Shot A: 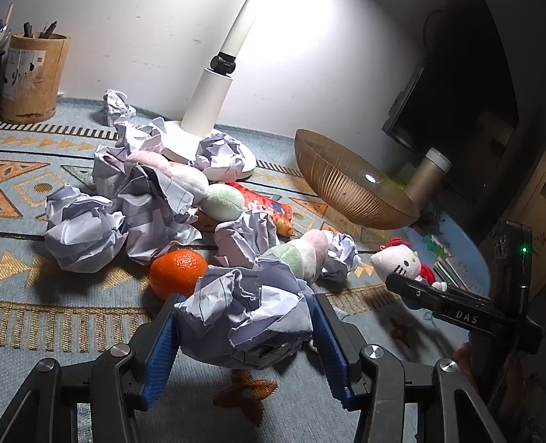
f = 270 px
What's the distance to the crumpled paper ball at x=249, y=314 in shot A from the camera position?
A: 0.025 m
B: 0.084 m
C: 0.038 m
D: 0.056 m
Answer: B
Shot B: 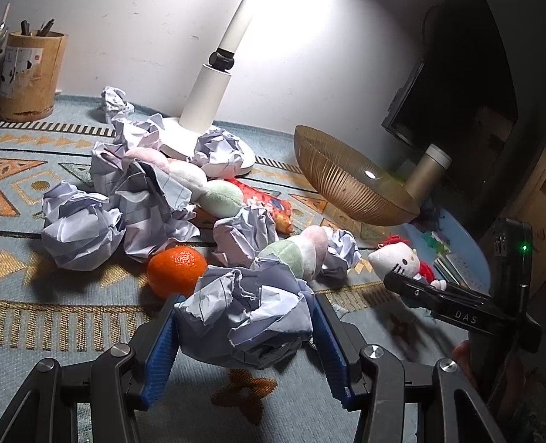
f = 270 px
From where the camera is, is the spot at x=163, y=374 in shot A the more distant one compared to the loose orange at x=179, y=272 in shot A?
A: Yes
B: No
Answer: B
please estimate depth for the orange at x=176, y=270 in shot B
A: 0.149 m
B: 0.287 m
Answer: A
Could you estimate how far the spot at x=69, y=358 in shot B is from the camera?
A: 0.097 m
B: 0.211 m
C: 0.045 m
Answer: A
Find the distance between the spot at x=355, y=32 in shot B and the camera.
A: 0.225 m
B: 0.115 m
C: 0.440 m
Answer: C
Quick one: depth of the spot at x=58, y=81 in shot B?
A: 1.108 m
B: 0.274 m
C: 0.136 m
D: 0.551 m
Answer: B
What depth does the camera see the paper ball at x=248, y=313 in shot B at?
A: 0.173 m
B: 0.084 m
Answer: B
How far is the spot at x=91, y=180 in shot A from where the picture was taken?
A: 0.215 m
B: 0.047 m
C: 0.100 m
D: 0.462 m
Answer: A
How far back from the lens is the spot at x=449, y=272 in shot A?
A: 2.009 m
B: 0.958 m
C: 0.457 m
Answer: C
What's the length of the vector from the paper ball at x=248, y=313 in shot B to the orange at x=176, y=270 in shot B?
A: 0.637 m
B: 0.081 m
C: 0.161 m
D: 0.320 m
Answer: B
